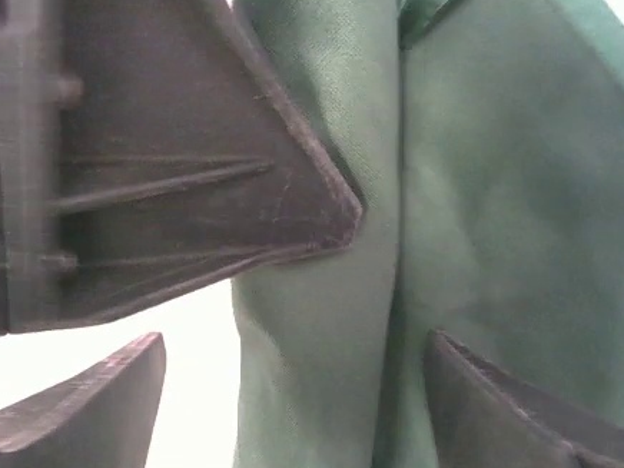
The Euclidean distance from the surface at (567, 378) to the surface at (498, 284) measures 3 cm.
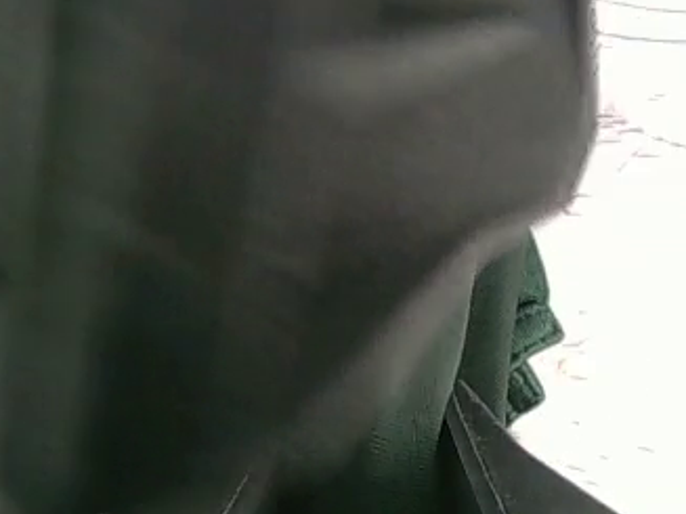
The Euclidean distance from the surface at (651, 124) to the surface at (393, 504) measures 8 cm.
